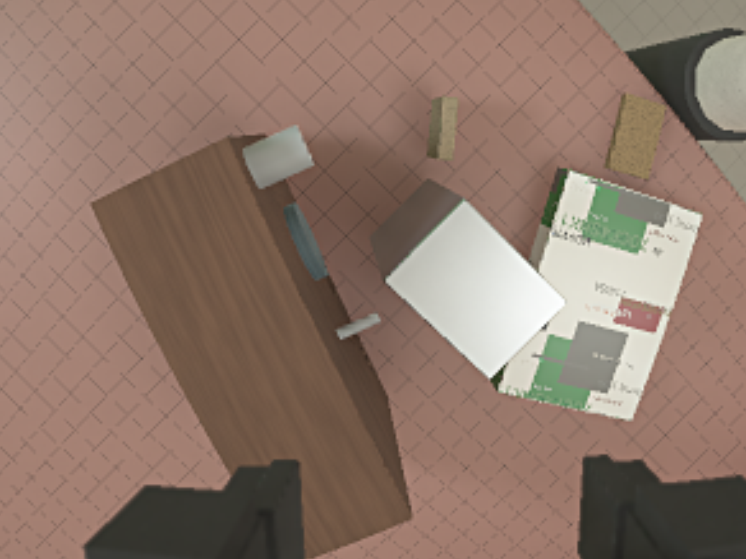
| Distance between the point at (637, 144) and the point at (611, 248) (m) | 0.08 m |
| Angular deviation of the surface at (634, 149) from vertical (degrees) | 90° |
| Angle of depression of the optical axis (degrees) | 78° |
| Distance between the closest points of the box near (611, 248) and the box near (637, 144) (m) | 0.01 m |
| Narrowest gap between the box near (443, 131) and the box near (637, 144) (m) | 0.13 m |
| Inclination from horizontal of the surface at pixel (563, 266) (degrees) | 0° |
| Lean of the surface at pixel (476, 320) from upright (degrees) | 90° |
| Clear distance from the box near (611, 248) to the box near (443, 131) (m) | 0.09 m |
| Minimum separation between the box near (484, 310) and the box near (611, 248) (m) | 0.02 m |
